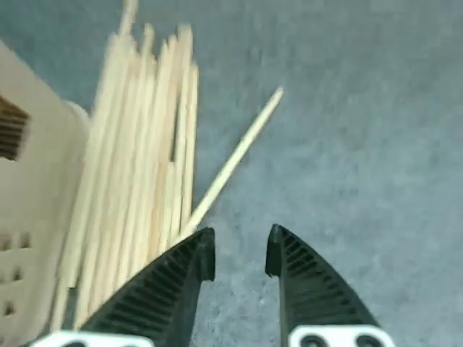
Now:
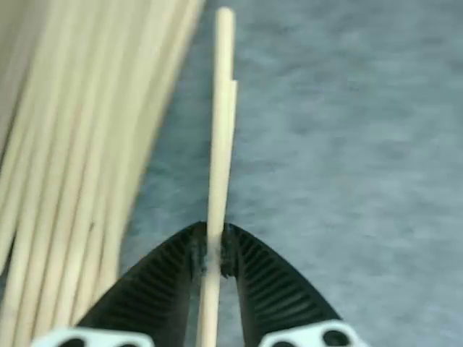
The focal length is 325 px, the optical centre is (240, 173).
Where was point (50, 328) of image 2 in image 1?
hidden
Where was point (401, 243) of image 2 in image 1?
[351, 215]
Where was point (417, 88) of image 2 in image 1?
[329, 109]
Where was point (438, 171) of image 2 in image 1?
[361, 159]
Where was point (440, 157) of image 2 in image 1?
[360, 149]
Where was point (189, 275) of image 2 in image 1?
on the gripper
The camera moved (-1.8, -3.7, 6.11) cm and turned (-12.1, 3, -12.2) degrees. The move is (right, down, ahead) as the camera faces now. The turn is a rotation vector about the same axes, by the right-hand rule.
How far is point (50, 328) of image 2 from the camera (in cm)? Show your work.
Same point in image 1: hidden, so can't triangulate
Estimated depth ≈ 12.8 cm
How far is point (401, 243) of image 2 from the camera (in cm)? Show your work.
Same point in image 1: (351, 215)
Lens distortion: small
Corrected for the turn = (351, 215) rotated by (12.1, -3, 12.2) degrees = (327, 167)
Shift in y = 167 − 243 = -76 px
Pixels from centre = 167 − 173 = -6 px
Depth = (focal length × move down − pixels from centre × move ahead) / shift = (325 × (-3.7) − (-6) × 6.11) / (-76) = (-1202.5 − (-36.66)) / (-76) = -1165.84 / (-76) = 15.3 cm
